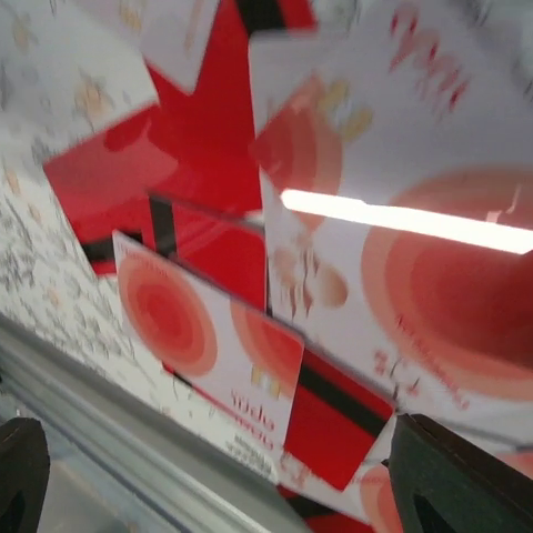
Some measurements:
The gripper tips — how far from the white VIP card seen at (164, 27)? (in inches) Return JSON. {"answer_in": 4.0}
